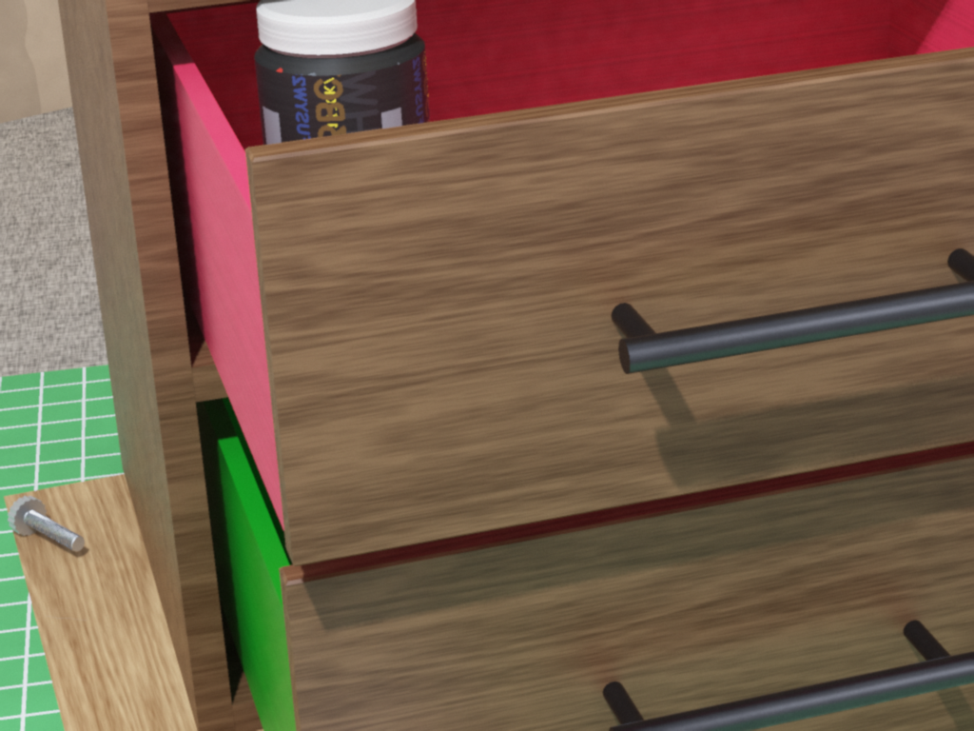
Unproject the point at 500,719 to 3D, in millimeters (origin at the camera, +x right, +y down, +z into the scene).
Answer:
(5, 124, 752)

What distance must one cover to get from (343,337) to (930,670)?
0.252 metres

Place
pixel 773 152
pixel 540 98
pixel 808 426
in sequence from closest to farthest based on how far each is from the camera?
pixel 773 152
pixel 808 426
pixel 540 98

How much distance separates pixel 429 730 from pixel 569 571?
0.075 metres

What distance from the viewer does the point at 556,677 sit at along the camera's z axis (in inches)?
29.57

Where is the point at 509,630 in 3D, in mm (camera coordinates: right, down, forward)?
(8, 91, 738)

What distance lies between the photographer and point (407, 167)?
2.086ft

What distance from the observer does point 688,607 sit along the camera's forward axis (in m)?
0.755

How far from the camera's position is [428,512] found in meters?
0.685

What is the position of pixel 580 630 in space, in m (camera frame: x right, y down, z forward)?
(0.033, 0.092, 0.746)

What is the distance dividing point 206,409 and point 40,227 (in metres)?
2.549

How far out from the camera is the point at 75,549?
3.380ft

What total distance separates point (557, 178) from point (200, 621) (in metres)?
0.303

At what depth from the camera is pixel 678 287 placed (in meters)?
0.678

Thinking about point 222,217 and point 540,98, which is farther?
point 540,98

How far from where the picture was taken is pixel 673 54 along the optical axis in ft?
3.072

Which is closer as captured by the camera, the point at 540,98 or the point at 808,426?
the point at 808,426

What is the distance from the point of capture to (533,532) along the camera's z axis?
0.728 meters

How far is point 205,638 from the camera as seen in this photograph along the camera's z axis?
0.873 metres

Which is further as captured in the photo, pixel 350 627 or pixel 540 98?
pixel 540 98

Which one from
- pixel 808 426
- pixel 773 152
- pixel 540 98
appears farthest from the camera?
pixel 540 98

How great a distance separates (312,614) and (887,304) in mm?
215

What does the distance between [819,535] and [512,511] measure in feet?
0.419
